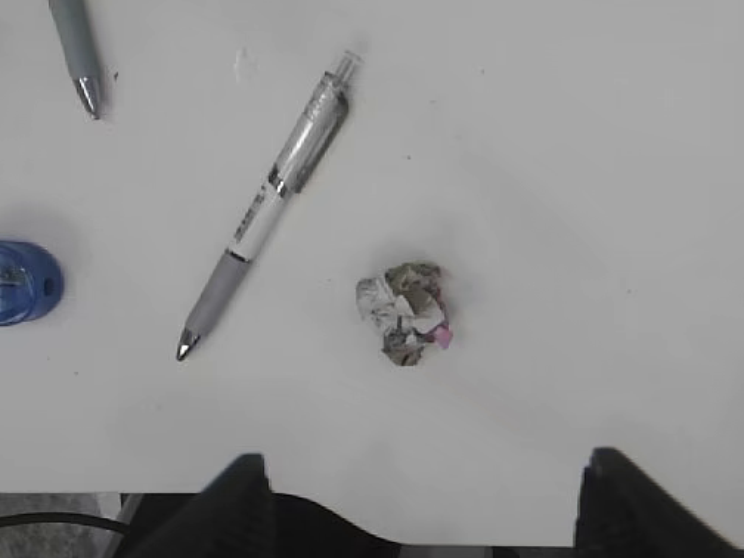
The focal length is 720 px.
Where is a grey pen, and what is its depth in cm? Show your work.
Pixel: (322, 118)
Edges: (189, 352), (356, 56)
Size in the image = √((356 − 189)² + (352 − 56)²) = 340 px
True size ≈ 14.5 cm
Distance from the camera = focal length × true size / size in the image = 720 × 14.5 / 340 = 30.7 cm
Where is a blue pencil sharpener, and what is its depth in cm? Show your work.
Pixel: (9, 282)
Edges: (10, 241), (10, 324)
Size in the image = 324 − 241 = 83 px
True size ≈ 3.5 cm
Distance from the camera = focal length × true size / size in the image = 720 × 3.5 / 83 = 30.4 cm
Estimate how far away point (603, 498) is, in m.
0.102
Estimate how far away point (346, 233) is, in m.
0.309
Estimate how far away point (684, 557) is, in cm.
8.4
